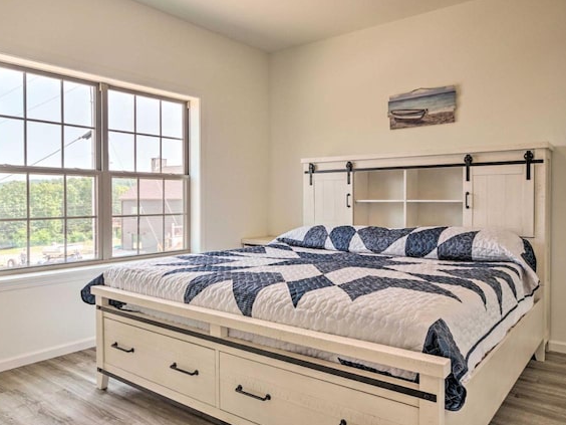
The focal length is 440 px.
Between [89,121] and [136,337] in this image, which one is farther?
[89,121]

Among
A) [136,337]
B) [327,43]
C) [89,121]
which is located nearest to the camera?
[136,337]

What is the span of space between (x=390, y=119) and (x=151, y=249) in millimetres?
2318

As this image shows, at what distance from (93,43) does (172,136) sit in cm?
100

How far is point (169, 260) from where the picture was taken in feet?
8.49

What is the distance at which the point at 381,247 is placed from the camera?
302 cm

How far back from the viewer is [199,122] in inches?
154

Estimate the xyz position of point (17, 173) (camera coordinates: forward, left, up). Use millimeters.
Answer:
(2896, 1748, 258)

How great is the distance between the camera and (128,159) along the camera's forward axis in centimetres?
353

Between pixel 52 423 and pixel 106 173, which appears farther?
pixel 106 173

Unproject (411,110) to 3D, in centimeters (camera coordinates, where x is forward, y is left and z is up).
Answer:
(370, -107, 85)

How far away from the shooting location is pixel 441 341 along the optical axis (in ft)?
4.51

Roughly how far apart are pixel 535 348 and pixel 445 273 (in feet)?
3.42

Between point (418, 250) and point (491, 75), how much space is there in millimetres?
1498

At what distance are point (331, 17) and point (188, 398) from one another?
10.2 feet

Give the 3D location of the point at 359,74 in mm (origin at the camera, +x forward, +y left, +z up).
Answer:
(4002, -689, 1235)

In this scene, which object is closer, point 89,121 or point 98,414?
point 98,414

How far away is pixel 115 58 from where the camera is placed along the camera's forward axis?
3279mm

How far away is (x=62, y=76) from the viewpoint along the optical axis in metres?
3.10

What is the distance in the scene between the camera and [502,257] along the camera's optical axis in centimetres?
260

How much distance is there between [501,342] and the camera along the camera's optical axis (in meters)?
1.94

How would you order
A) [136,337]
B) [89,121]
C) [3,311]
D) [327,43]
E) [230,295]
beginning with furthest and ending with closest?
[327,43], [89,121], [3,311], [136,337], [230,295]

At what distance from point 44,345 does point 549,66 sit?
12.8 ft
